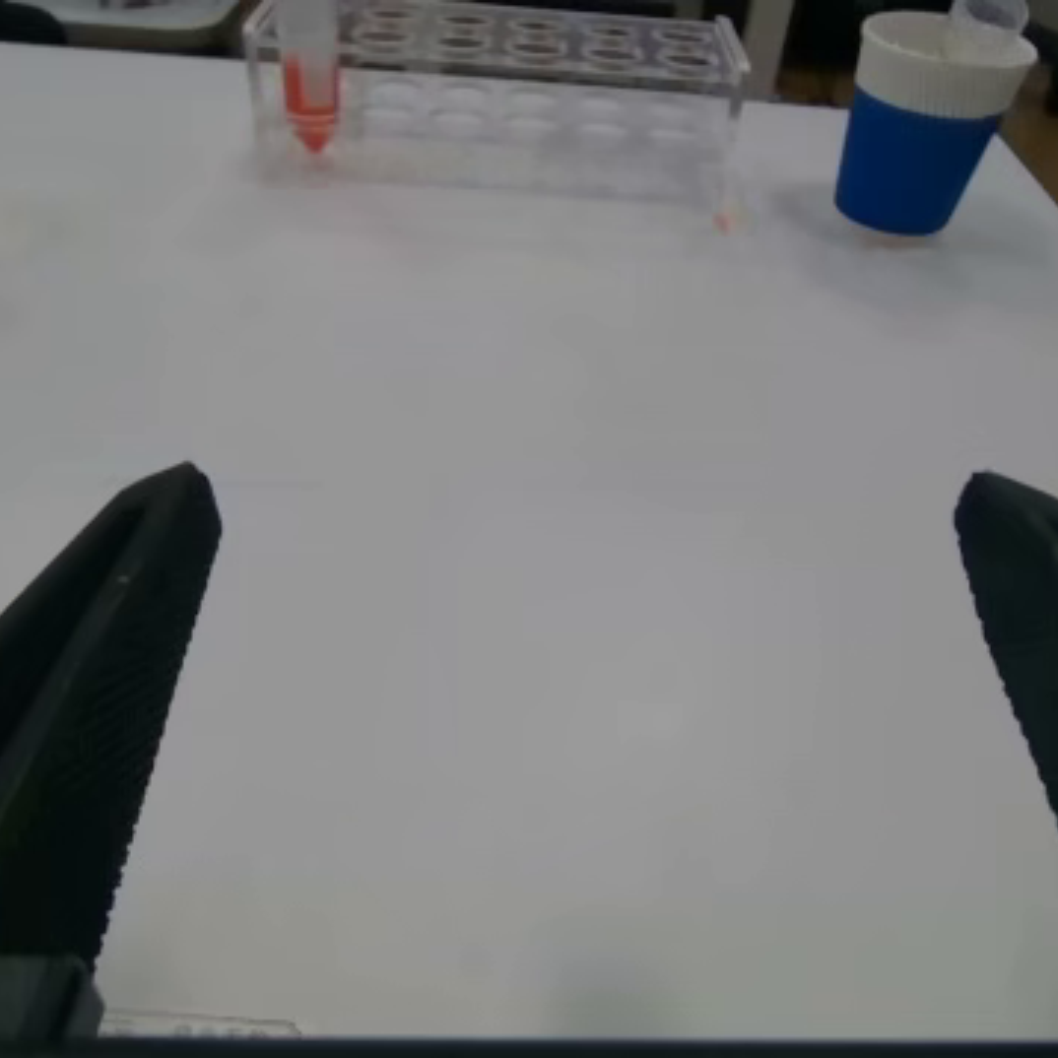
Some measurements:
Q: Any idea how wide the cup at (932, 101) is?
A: 6.4 centimeters
